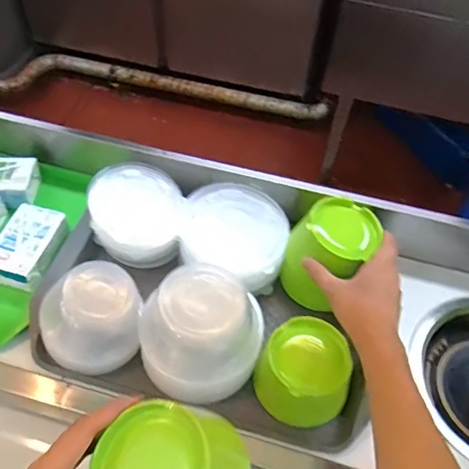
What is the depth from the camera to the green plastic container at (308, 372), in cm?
54.9
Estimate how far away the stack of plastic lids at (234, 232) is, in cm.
65.9
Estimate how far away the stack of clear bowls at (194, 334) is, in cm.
54.7
